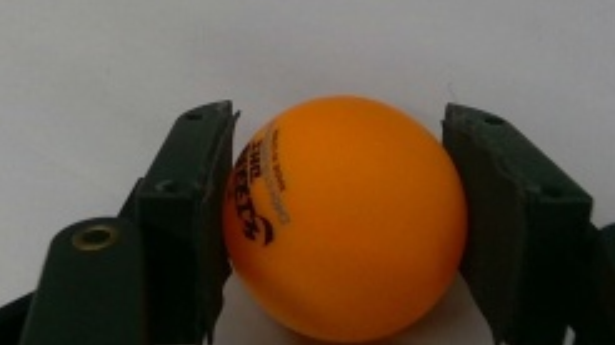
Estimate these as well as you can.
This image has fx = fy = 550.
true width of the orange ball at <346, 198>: 3 centimetres
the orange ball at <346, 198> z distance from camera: 7 centimetres
